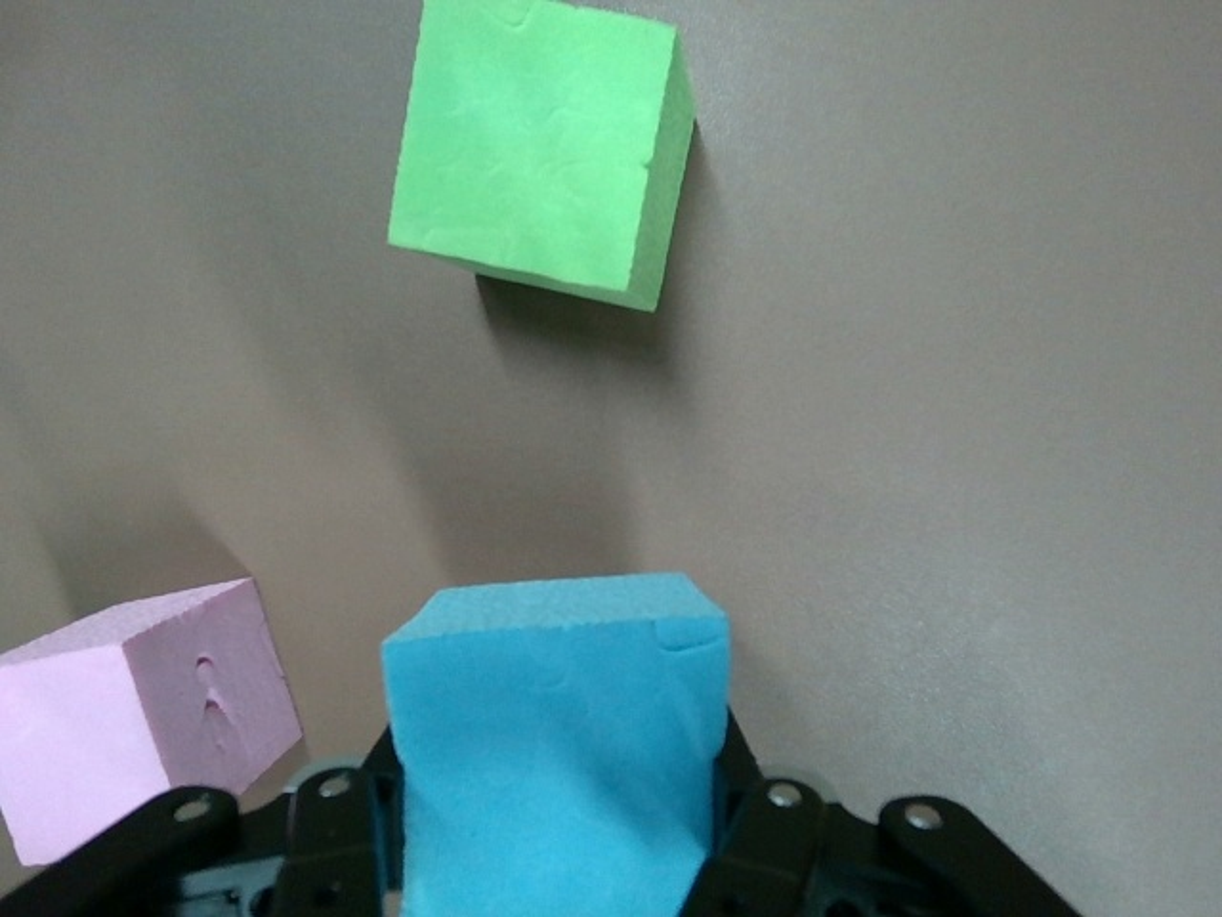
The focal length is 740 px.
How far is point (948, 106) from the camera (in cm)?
21.0
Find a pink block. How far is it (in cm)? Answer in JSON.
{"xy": [155, 696], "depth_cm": 21.3}
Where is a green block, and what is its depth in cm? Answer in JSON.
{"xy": [548, 109], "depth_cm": 16.7}
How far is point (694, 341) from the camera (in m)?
0.229
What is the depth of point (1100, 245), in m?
0.209
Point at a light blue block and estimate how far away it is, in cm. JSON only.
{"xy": [558, 707], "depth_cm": 12.3}
